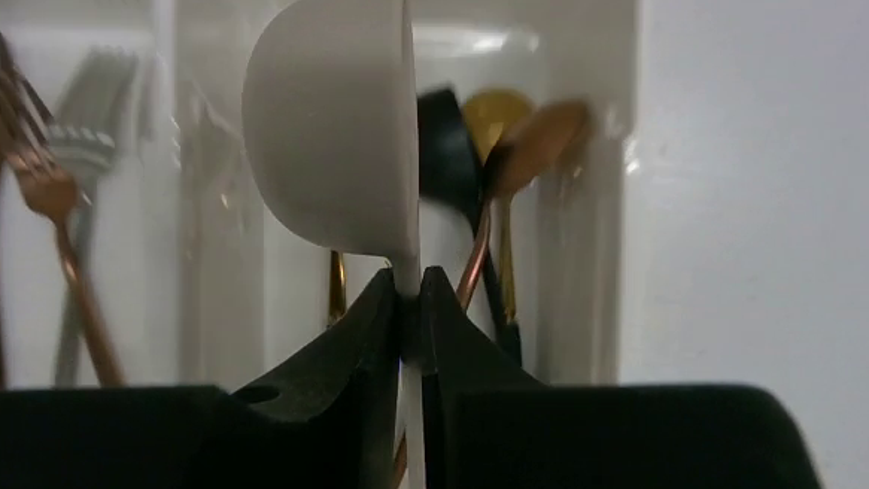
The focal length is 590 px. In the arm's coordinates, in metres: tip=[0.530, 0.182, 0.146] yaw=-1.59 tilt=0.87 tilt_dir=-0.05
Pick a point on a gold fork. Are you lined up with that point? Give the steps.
Gold fork: at (2, 88)
Where the gripper would land if lowered straight down: (415, 247)
Error right in the picture: about -0.176 m
Error up in the picture: about 0.070 m
Picture right, in the arm's axes = (cos(yaw), sin(yaw)) = (cos(-1.59), sin(-1.59)) = (-0.019, -1.000)
Picture up, in the arm's axes = (-sin(yaw), cos(yaw)) = (1.000, -0.019)
Move = error right * picture right + error up * picture up = -0.176 * (-0.019, -1.000) + 0.070 * (1.000, -0.019) = (0.073, 0.175) m
Goal = tip + move = (0.530, 0.182) + (0.073, 0.175) = (0.603, 0.357) m
Length of the move = sqrt(0.073^2 + 0.175^2) = 0.190 m
Lined up (within 0.02 m)? 0.190 >= 0.02, so no
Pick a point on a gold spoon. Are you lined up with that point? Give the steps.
Gold spoon: at (492, 111)
Where the gripper would land if lowered straight down: (415, 247)
Error right in the picture: about 0.034 m
Error up in the picture: about 0.058 m
Picture right, in the arm's axes = (cos(yaw), sin(yaw)) = (cos(-1.59), sin(-1.59)) = (-0.019, -1.000)
Picture up, in the arm's axes = (-sin(yaw), cos(yaw)) = (1.000, -0.019)
Move = error right * picture right + error up * picture up = 0.034 * (-0.019, -1.000) + 0.058 * (1.000, -0.019) = (0.057, -0.035) m
Goal = tip + move = (0.530, 0.182) + (0.057, -0.035) = (0.587, 0.147) m
Length of the move = sqrt(0.057^2 + (-0.035)^2) = 0.067 m
Lined up (within 0.02 m)? 0.067 >= 0.02, so no
